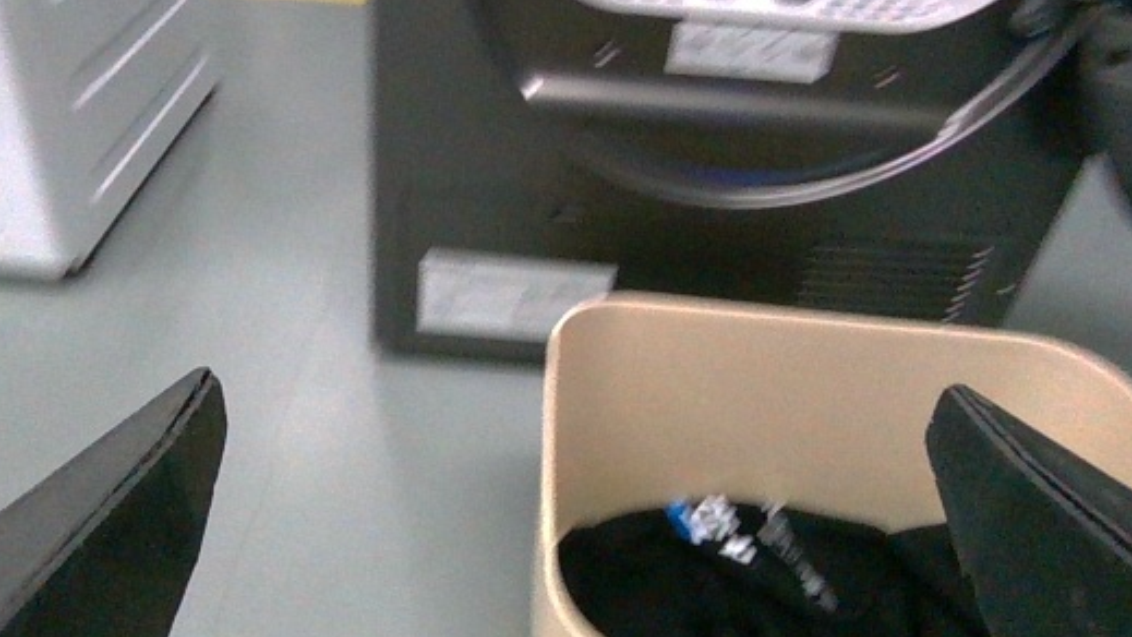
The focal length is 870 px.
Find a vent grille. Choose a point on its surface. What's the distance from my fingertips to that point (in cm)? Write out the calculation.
Where the fingertips would meet: at (575, 402), depth ≈ 10.2 cm
Vent grille: at (904, 280), depth ≈ 78.3 cm
Forward = object depth - fingertip depth = 78.3 - 10.2 = 68.1 cm
Right of the fingertips ≈ 36.6 cm
Down from the fingertips ≈ 1.4 cm
Straight-line distance = √(forward² + right² + down²) = √(68.1² + 36.6² + 1.4²) = 77.3 cm
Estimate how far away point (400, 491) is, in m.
0.724
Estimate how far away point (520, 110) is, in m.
0.718
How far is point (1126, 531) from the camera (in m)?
0.074
